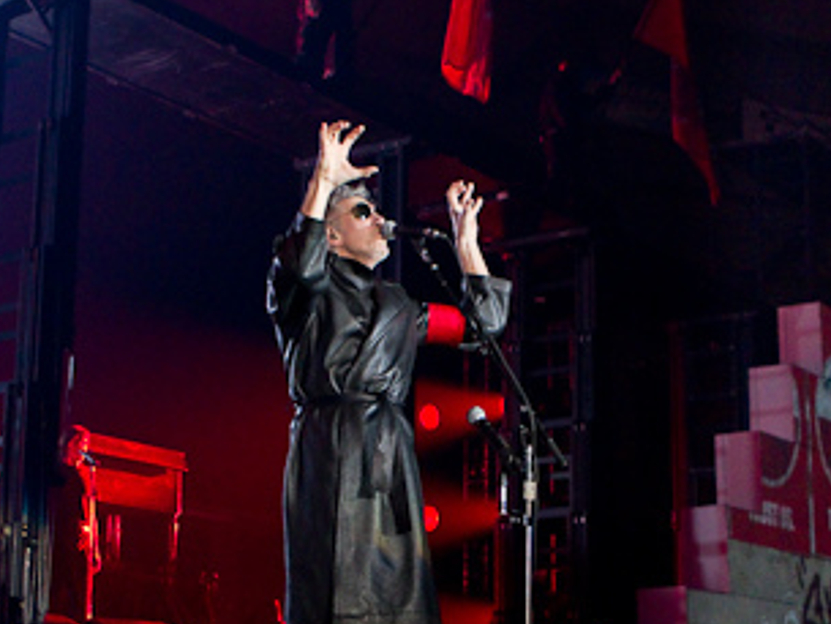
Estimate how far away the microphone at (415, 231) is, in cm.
357.4
